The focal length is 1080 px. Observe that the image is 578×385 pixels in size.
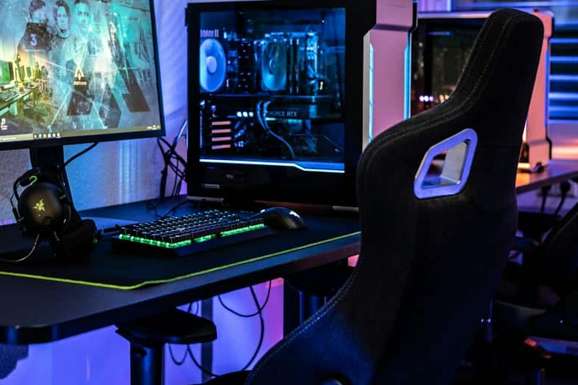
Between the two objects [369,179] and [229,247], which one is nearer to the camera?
[369,179]

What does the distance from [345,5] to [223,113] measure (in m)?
0.40

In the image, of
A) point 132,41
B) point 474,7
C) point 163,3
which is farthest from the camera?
point 474,7

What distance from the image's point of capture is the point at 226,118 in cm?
260

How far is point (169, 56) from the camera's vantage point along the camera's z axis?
2878 millimetres

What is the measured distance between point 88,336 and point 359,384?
1438 millimetres

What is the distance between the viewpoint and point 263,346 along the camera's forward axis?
3.47 metres

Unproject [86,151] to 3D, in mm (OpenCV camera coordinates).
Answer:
(-451, -92, 2391)

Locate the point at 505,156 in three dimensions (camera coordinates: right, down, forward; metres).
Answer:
(0.30, -0.05, 1.53)

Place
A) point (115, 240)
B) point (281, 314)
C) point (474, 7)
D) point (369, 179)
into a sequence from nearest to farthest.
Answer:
point (369, 179) → point (115, 240) → point (281, 314) → point (474, 7)

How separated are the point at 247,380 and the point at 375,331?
0.20 m

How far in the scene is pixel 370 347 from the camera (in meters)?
1.42

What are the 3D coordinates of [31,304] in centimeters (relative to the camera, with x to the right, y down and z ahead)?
(-34, 15, 141)

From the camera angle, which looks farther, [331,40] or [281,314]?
[281,314]

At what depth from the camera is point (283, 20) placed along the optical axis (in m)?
2.53

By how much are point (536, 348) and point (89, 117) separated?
5.11 feet

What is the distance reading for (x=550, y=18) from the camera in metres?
3.62

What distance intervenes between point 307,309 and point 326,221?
0.26 m

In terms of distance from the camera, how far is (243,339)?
336 cm

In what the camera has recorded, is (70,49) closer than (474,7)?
Yes

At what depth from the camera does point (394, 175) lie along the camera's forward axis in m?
1.38

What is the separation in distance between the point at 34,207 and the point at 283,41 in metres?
0.98

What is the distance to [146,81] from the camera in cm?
241
